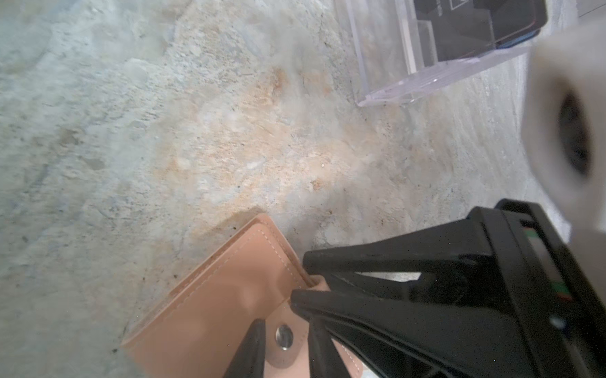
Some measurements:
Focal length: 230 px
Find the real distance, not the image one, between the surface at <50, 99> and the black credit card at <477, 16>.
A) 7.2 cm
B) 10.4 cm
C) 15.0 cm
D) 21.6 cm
D) 21.6 cm
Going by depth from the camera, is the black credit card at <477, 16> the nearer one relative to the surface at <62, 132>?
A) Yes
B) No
B) No
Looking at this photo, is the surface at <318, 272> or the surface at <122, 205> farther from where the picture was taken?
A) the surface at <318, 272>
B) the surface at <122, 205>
A) the surface at <318, 272>
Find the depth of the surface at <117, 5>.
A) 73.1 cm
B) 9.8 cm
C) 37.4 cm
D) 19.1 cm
B) 9.8 cm
